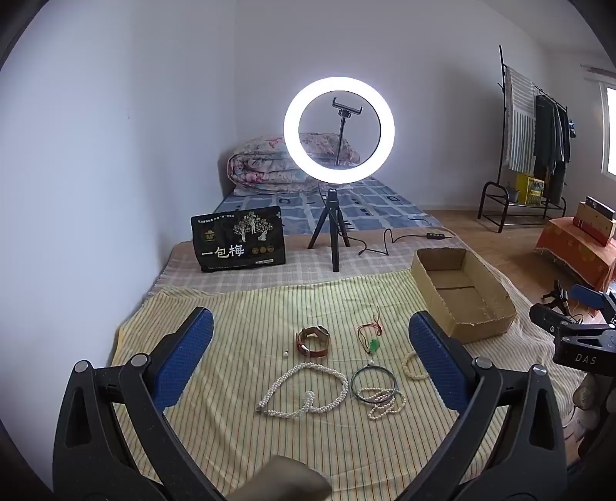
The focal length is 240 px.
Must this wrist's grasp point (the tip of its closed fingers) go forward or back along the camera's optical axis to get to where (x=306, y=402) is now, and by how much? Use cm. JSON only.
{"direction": "forward", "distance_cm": 13.8}

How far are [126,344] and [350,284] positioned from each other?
0.500m

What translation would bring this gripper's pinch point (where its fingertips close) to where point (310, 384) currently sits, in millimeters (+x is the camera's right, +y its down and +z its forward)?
(3, 175, 179)

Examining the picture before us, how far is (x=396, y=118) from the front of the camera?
158.4cm

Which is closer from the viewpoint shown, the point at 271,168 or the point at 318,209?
the point at 318,209

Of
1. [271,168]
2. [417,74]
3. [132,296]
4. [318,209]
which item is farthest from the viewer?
[417,74]

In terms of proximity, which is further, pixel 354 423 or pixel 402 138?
pixel 402 138

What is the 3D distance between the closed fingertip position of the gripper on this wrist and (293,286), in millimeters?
397

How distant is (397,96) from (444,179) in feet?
2.779

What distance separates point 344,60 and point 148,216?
166.3 centimetres

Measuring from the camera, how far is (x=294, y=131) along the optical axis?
18.99 inches

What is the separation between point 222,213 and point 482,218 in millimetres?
2227

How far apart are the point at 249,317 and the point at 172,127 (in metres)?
0.650

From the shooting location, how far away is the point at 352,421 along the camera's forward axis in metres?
0.250

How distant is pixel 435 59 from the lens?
4.316 feet

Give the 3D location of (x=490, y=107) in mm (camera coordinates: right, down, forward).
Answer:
(1738, -1305, 1486)

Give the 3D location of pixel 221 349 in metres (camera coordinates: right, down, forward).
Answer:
(-0.150, 0.182, 0.361)

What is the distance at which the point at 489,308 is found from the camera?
1.306 ft

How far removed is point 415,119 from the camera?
158.6cm

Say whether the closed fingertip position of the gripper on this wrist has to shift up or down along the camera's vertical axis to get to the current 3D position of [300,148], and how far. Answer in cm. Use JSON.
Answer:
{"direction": "up", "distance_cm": 24.8}

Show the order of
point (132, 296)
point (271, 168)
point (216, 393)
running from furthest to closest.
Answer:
1. point (271, 168)
2. point (132, 296)
3. point (216, 393)

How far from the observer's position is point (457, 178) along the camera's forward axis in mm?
1833

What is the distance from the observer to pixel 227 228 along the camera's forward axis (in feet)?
1.862

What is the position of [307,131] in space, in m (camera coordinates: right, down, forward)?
(-0.008, -0.813, 1.596)

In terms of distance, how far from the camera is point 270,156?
3.892ft

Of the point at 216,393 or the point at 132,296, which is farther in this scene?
the point at 132,296

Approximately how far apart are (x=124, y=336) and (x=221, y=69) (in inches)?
55.19
